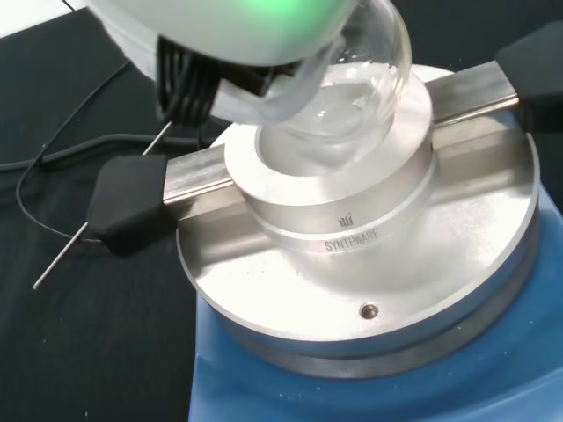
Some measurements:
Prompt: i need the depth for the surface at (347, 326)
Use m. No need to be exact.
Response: 0.17

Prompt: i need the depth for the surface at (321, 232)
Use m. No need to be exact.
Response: 0.19

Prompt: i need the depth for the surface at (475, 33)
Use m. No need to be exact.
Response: 0.40

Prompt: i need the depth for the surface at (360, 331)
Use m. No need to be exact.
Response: 0.17

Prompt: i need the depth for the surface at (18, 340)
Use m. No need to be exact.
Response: 0.34

